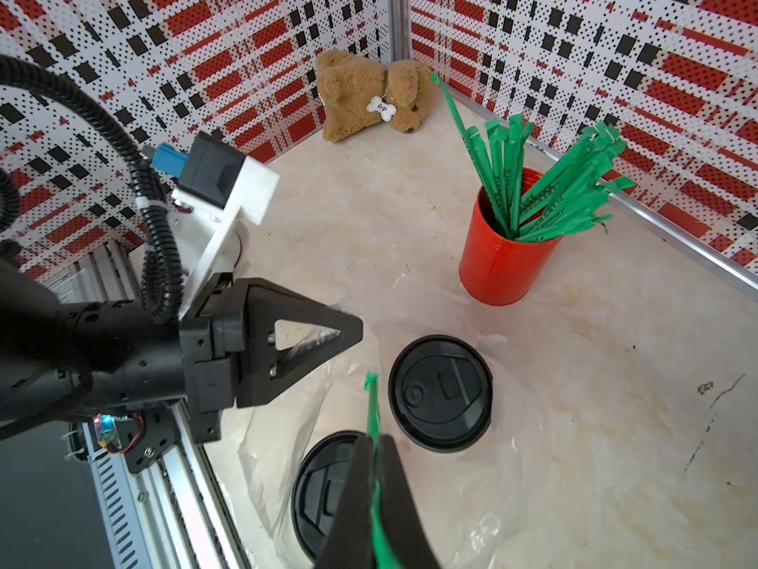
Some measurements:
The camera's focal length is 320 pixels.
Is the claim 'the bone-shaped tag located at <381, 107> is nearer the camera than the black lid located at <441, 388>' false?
yes
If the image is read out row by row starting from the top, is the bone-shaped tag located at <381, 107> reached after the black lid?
no
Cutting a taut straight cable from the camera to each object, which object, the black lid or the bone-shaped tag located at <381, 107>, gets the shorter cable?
the black lid
